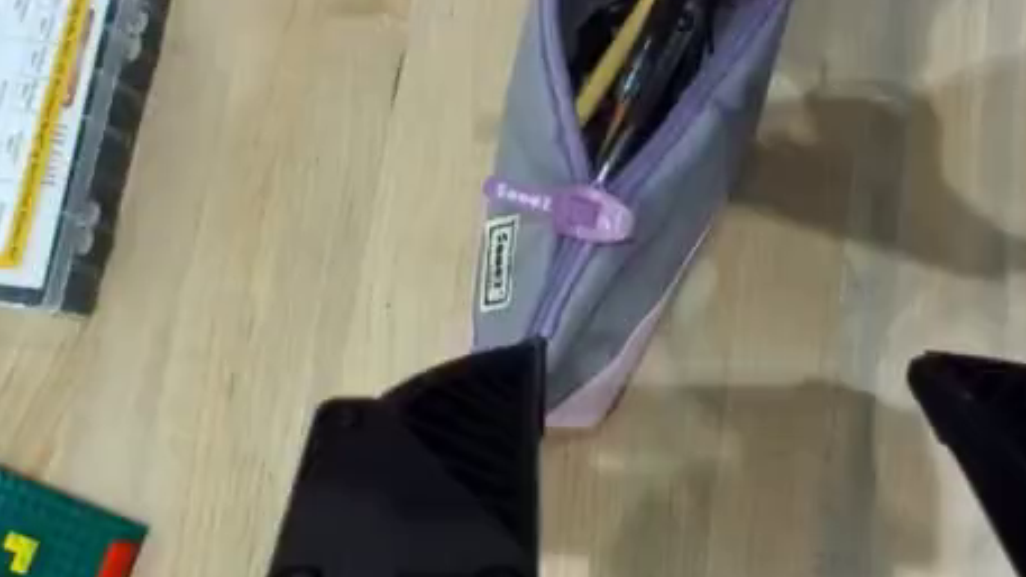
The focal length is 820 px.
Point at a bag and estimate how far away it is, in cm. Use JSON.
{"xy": [589, 245], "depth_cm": 29.6}
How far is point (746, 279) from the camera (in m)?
0.380
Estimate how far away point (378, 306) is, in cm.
40.2
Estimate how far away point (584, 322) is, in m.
0.317
